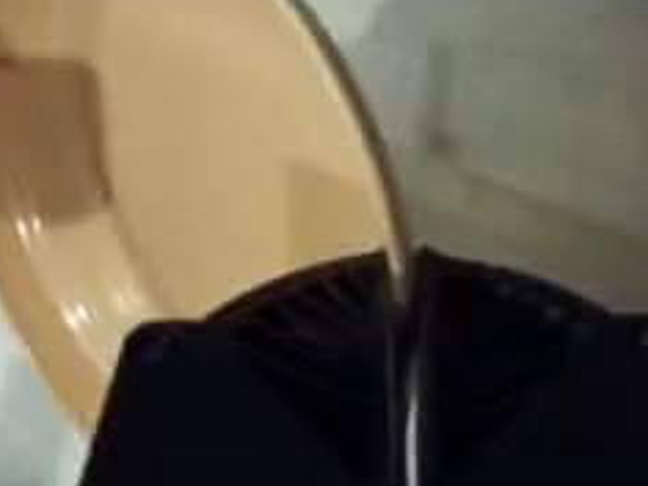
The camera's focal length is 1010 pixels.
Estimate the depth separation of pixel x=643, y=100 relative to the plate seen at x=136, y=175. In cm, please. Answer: 9.7 cm.
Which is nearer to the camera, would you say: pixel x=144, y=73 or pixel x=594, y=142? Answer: Pixel x=144, y=73.
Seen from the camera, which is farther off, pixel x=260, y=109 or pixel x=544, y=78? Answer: Pixel x=544, y=78.
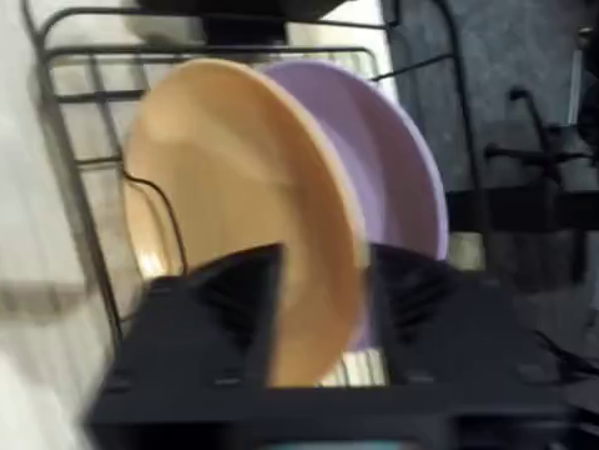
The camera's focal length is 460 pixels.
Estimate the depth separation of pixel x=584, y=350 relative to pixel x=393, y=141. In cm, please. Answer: 245.0 cm.
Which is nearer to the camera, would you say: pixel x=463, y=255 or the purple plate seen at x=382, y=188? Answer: The purple plate seen at x=382, y=188.
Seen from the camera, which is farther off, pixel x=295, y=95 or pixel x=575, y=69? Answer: Pixel x=575, y=69.
